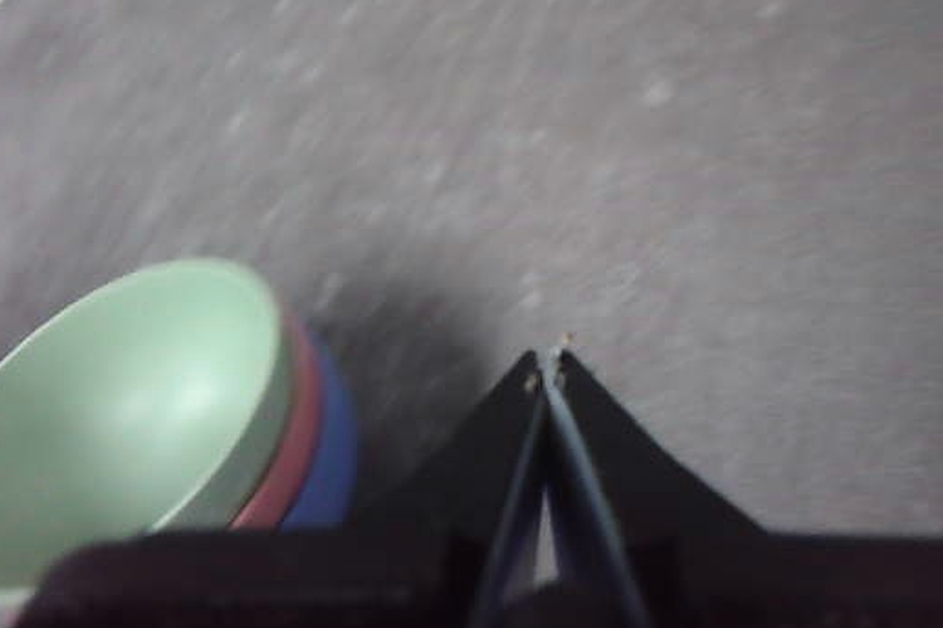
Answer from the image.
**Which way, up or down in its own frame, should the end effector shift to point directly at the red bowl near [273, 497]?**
down

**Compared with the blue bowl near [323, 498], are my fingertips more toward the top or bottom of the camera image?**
top

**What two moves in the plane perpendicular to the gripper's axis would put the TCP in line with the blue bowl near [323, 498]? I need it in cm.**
left by 8.4 cm, down by 14.0 cm

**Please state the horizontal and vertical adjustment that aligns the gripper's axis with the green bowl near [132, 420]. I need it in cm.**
left by 18.9 cm, down by 15.4 cm

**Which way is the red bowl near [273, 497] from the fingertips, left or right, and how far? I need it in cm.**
left by 9.6 cm

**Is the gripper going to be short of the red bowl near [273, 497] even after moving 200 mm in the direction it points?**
no

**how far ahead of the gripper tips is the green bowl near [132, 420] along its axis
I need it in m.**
approximately 0.205 m

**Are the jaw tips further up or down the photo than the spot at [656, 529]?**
up

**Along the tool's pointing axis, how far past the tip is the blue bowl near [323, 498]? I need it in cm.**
approximately 13.5 cm

